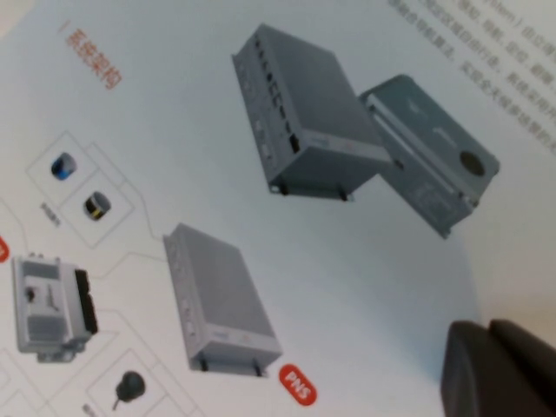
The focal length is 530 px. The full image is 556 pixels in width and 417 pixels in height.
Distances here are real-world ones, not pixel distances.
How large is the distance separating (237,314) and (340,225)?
3.6 centimetres

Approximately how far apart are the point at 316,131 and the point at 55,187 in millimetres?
77

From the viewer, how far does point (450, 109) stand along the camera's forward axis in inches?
5.52

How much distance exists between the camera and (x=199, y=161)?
147 mm

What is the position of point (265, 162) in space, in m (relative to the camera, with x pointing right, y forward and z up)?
(-0.003, 0.144, 0.016)

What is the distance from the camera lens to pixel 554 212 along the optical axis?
0.133 m

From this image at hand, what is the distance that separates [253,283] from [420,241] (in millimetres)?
45

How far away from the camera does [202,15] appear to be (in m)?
0.153

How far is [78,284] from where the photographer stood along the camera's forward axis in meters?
0.147

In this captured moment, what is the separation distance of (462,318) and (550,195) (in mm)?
38

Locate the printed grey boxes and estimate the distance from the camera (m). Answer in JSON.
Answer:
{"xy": [304, 114], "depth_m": 0.138}

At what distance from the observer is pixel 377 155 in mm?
139

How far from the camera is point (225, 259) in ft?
0.465

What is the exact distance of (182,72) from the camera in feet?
0.496

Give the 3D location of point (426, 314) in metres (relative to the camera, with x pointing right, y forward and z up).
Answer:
(0.038, 0.133, -0.024)

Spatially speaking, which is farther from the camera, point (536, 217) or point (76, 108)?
point (76, 108)
